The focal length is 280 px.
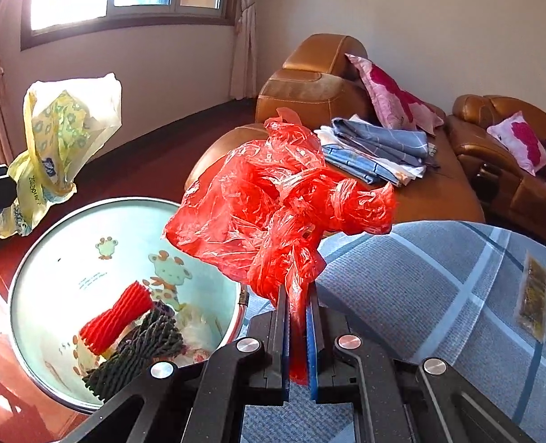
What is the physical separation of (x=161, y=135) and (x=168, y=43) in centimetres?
66.7

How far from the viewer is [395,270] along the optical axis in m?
0.205

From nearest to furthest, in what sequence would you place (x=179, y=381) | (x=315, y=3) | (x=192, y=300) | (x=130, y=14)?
(x=179, y=381) < (x=192, y=300) < (x=130, y=14) < (x=315, y=3)

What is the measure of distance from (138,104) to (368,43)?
190.7 cm

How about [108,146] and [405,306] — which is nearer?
[405,306]

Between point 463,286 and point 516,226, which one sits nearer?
point 463,286

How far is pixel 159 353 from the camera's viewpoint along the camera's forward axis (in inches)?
8.83

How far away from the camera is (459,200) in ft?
2.448

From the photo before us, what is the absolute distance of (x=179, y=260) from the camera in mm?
308

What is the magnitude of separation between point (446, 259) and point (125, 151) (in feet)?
5.970

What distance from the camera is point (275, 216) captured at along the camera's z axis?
13.4cm

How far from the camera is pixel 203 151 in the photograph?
1.760 m

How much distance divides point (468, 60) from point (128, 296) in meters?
2.671

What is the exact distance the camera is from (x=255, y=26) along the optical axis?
2036 mm

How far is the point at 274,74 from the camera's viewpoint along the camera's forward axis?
1.140 meters

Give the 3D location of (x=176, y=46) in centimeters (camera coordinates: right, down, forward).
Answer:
(-69.9, -122.2, 157.7)

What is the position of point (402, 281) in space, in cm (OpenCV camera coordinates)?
(10.0, 4.7, 19.6)

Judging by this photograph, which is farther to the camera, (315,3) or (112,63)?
(315,3)

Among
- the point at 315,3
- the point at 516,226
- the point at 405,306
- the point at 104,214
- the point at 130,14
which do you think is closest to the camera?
the point at 405,306

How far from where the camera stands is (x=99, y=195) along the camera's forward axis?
1.287 metres

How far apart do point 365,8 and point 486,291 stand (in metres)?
2.532

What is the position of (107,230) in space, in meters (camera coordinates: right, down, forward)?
(-0.186, 0.010, 0.272)

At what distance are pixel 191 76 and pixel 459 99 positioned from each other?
218.4 centimetres
